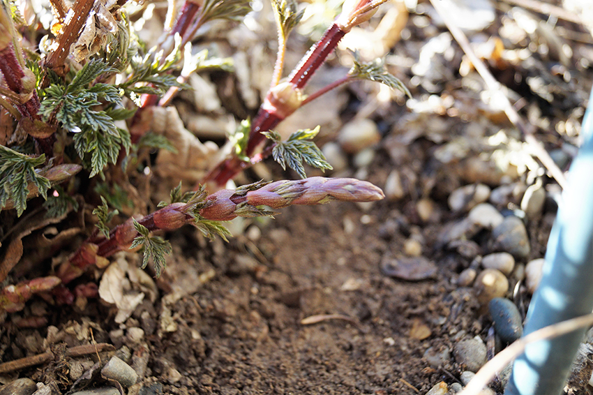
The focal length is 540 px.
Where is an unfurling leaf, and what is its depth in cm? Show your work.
Pixel: (298, 151)
Endpoints: (263, 133), (332, 167)
Apparent span = √((332 - 263)² + (167 - 133)²) = 77 px
True span ≈ 2.9 cm
Distance = focal length × true span / apparent span = 540 × 2.9 / 77 = 20.3 cm
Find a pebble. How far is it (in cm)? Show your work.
Pixel: (409, 268)
Endpoints: (381, 266), (436, 270)
Apparent span = √((436 - 381)² + (270 - 266)²) = 55 px
True span ≈ 2.7 cm
Distance = focal length × true span / apparent span = 540 × 2.7 / 55 = 26.5 cm
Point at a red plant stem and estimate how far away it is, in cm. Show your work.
Pixel: (275, 116)
Endpoints: (216, 184), (339, 28)
Apparent span = √((339 - 216)² + (184 - 28)²) = 199 px
True span ≈ 8.2 cm
Distance = focal length × true span / apparent span = 540 × 8.2 / 199 = 22.3 cm
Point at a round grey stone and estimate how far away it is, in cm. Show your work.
Pixel: (506, 319)
Endpoints: (497, 297), (514, 340)
Apparent span = √((514 - 497)² + (340 - 297)²) = 46 px
True span ≈ 1.8 cm
Distance = focal length × true span / apparent span = 540 × 1.8 / 46 = 21.1 cm
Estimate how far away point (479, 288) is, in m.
0.24
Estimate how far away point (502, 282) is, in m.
0.23
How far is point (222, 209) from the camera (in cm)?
18.2
